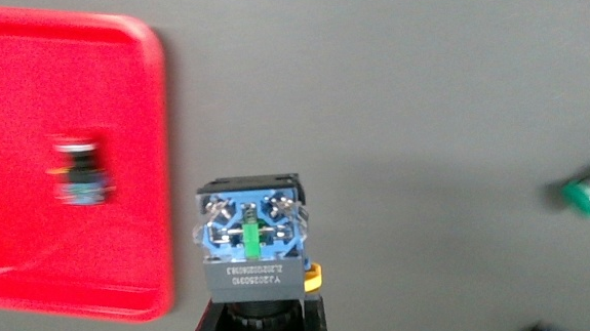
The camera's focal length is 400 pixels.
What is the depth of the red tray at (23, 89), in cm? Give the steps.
True size ≈ 33.9 cm
Edges: (67, 11), (67, 315)
Size in pixels = 315 − 11 = 304 px
Distance from the camera = focal length × true size / size in pixels = 400 × 33.9 / 304 = 44.6 cm
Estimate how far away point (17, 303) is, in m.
0.476
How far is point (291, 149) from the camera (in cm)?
41.4
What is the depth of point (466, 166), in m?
0.407
